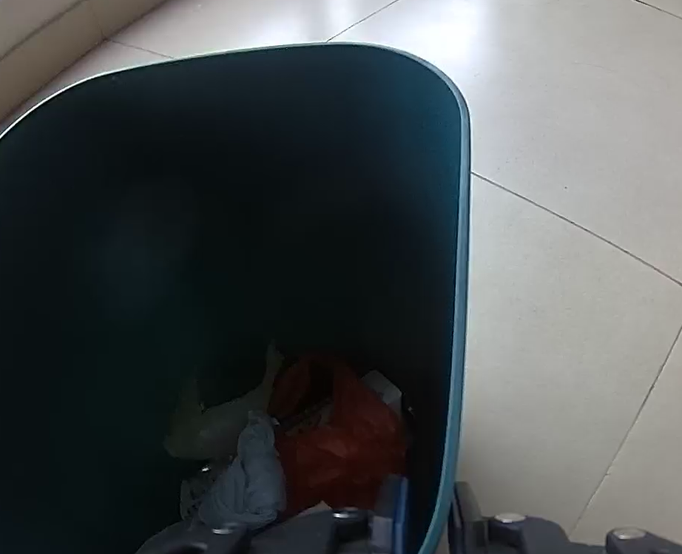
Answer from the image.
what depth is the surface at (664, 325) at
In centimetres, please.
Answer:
Roughly 40.3 cm.
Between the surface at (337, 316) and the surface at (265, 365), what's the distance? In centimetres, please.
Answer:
Roughly 7.7 cm.
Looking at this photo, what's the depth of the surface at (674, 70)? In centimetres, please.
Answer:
Roughly 61.6 cm.
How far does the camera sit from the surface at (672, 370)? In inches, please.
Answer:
Roughly 14.9 in.
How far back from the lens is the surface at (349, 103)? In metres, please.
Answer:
Roughly 0.202 m.
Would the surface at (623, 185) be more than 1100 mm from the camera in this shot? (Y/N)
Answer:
N.
